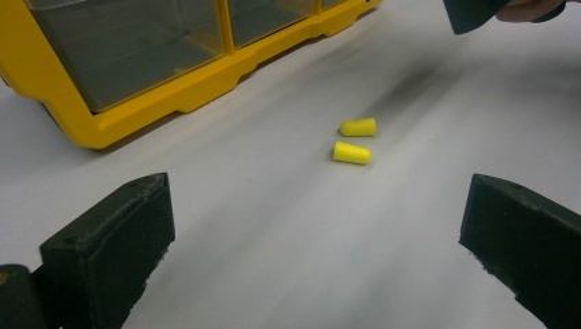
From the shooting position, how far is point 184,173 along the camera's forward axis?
0.197 metres

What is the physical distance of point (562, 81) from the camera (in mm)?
273

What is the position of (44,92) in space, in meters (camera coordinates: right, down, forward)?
(-0.135, -0.040, 0.162)

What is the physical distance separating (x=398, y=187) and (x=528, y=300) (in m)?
0.127

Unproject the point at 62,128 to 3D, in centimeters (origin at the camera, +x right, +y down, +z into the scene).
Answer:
(-14.2, -2.3, 18.3)

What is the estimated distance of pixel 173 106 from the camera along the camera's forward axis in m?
0.225

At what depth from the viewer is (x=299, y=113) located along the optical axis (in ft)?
0.793

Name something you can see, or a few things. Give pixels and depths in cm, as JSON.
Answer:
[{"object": "earplugs", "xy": [352, 154], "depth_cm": 19.5}]

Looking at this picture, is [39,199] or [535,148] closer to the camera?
[39,199]

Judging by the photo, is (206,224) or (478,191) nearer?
(478,191)

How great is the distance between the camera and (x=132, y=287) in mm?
70

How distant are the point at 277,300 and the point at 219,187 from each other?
3.13 inches

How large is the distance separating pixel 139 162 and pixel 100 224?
0.156 meters

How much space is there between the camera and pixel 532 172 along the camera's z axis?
19.7cm

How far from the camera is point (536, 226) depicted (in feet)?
0.204

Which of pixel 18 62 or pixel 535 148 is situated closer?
pixel 18 62

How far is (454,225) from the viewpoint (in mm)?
170

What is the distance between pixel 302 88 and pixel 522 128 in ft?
0.584
